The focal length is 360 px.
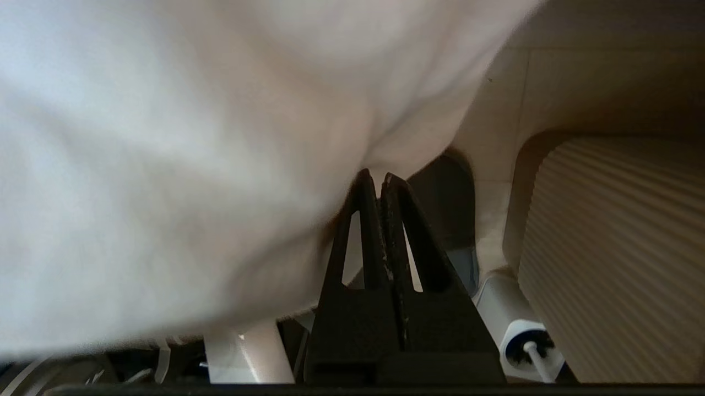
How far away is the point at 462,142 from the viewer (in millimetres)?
614

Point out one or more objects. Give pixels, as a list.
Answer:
- ribbed panel [611, 258]

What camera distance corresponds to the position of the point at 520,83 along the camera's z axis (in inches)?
22.38

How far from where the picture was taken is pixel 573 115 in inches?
23.06

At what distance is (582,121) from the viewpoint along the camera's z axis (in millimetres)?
587

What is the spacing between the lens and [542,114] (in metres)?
0.59

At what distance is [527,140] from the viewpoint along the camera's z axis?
60.1 centimetres

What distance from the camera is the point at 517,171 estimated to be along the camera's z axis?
2.014 ft

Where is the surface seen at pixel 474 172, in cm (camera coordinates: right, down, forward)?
(21.3, -4.6, 63.0)

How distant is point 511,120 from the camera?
1.916 feet
